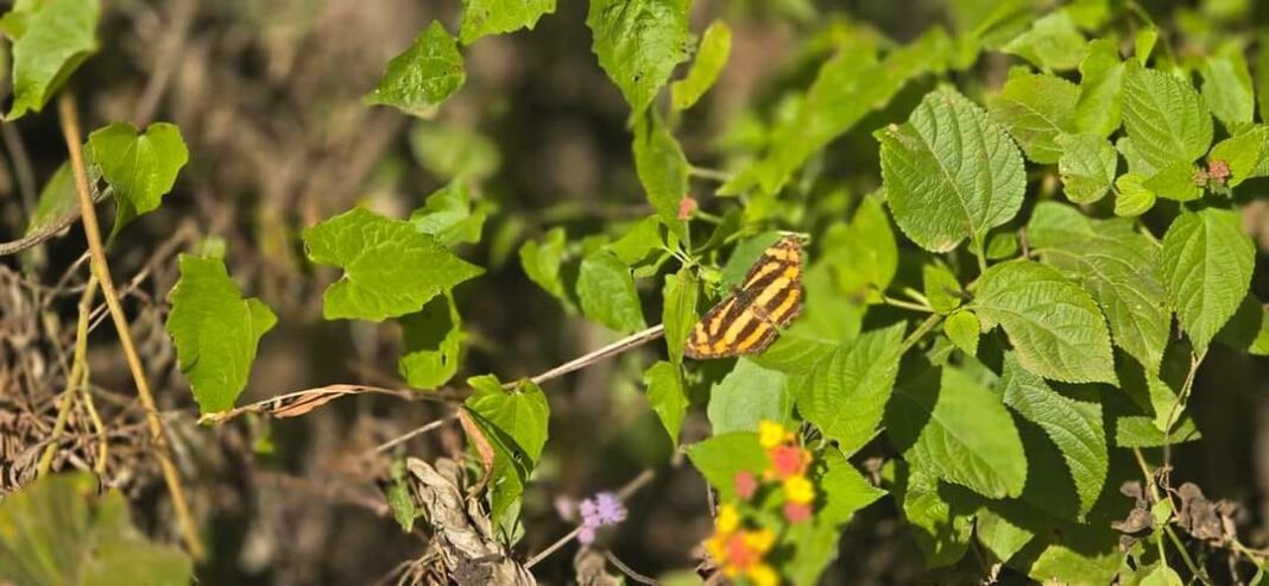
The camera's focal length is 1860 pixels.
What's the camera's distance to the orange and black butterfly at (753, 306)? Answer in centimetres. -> 48.4 centimetres.
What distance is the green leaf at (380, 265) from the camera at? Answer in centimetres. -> 48.5 centimetres.
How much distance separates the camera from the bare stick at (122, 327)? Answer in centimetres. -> 50.3 centimetres.
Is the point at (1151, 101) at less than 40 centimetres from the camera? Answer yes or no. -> No.
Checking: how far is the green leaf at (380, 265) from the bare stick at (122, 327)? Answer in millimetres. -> 77 millimetres.
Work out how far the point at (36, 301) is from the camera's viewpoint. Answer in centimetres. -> 54.6 centimetres.
